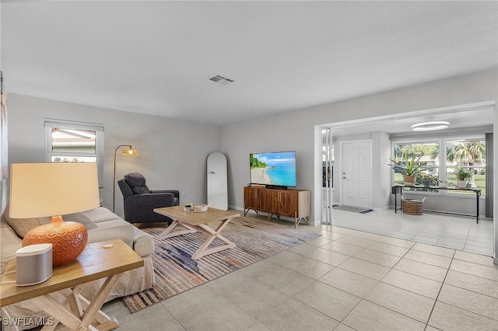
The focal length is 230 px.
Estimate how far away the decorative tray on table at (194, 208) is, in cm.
337.5
